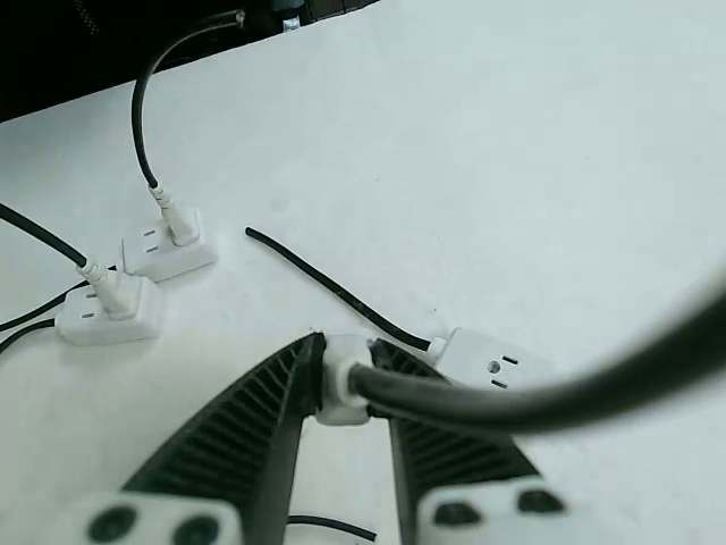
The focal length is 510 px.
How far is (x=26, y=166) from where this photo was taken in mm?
354

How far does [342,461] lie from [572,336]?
0.398ft

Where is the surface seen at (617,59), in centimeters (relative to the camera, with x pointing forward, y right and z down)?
(31.6, 14.9, -13.1)

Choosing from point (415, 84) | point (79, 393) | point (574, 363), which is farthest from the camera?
point (415, 84)

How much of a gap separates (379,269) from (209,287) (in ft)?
0.314

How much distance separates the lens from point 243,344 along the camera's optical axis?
0.870 ft

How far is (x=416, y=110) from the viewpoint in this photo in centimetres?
32.2

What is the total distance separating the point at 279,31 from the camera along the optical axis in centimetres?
50.2

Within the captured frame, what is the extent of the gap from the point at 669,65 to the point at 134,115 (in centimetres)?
29.8

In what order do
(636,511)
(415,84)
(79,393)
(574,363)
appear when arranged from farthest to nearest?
(415,84)
(79,393)
(574,363)
(636,511)

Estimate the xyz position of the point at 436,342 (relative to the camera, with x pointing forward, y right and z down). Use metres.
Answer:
(0.240, 0.029, 0.033)

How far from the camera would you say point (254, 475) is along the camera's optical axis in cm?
8.6

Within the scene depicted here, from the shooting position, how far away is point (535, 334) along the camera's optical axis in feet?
0.801

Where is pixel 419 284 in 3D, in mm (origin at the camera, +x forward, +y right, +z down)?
(266, 23, 6)

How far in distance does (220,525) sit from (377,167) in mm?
254

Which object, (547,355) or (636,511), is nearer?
(636,511)

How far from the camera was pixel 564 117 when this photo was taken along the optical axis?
302mm

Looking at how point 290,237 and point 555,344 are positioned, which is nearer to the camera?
point 555,344

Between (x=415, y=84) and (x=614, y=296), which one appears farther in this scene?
(x=415, y=84)

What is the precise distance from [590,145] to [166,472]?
278mm

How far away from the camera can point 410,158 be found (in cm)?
30.5

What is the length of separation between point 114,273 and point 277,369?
0.170m

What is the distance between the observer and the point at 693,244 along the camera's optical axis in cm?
25.3
